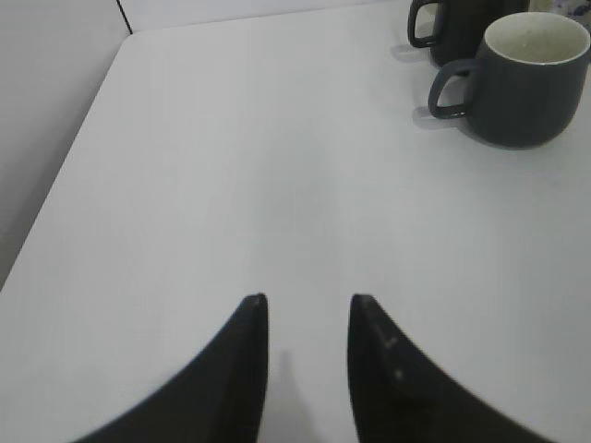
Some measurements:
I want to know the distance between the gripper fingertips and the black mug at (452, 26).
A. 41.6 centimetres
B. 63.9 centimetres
A
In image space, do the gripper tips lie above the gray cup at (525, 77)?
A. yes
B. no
B
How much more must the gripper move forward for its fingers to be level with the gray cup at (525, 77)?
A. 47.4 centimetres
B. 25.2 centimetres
B
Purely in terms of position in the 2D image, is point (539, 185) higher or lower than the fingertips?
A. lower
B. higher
B
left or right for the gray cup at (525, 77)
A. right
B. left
A
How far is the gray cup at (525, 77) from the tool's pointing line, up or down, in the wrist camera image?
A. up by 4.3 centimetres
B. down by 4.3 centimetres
A
